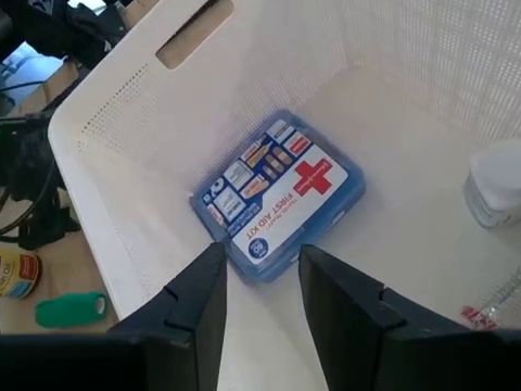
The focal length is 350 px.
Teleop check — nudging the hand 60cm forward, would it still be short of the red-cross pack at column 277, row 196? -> No
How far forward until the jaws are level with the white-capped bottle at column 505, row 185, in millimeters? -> Roughly 141mm
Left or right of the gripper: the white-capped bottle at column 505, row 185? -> Right
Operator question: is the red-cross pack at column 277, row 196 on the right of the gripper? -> Yes
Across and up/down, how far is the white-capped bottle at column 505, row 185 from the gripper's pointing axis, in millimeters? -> Right 182mm and down 23mm
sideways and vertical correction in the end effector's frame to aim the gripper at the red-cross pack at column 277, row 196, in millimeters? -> Right 32mm and down 69mm
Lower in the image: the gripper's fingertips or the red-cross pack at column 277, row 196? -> The gripper's fingertips
